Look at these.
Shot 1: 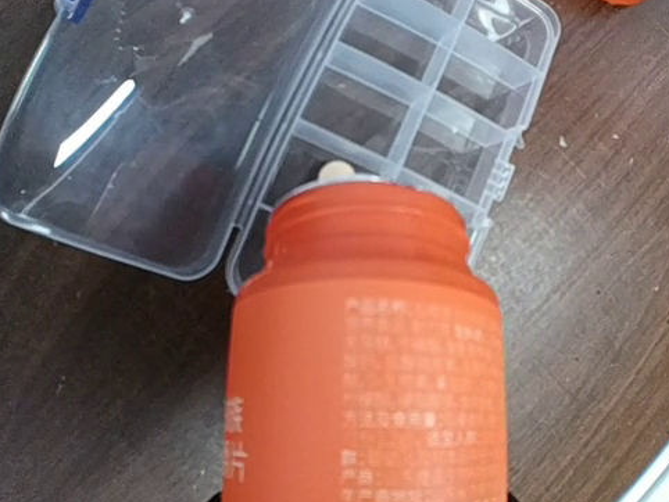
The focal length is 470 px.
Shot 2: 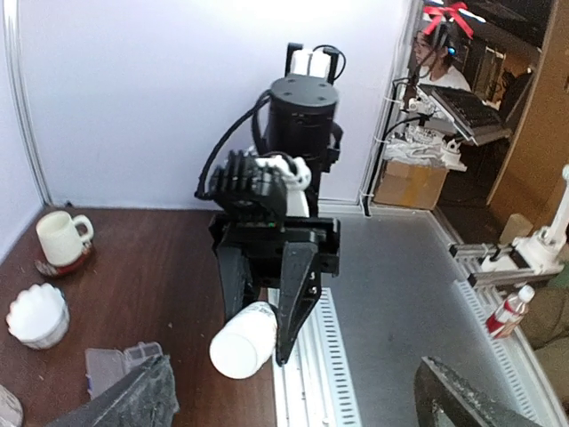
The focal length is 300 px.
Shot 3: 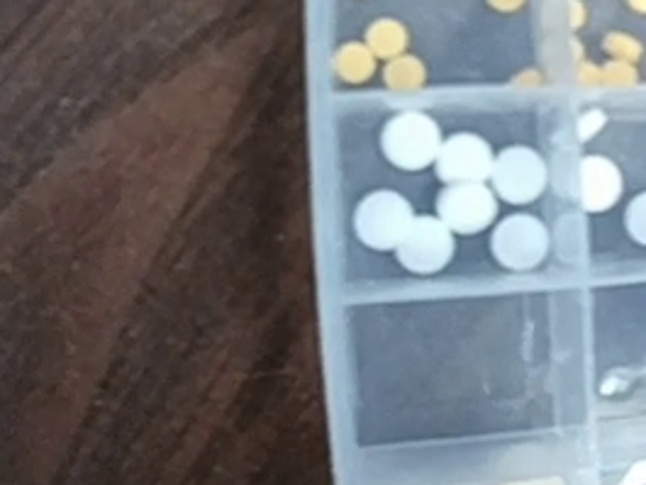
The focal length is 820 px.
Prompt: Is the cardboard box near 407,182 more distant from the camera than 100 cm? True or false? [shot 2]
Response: false

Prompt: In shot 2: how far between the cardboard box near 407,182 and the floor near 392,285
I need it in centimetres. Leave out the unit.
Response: 35.4

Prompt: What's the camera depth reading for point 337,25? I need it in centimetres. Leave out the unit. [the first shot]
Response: 13.1

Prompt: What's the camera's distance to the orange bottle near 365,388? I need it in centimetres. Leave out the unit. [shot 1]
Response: 6.3

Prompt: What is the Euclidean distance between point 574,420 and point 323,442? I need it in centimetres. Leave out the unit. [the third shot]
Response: 3.7

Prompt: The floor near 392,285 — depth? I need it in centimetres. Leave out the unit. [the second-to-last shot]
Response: 63.7

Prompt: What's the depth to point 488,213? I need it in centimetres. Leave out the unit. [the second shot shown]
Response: 252.6

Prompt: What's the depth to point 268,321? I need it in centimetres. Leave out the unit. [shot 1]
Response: 7.2

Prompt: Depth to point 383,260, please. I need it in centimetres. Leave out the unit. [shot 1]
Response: 7.1

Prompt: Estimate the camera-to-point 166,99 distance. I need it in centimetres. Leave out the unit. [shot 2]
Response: 65.8

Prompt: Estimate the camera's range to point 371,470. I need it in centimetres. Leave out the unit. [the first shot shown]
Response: 5.8

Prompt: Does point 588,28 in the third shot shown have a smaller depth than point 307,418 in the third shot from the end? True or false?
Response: false

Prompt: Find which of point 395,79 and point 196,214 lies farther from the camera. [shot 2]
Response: point 196,214

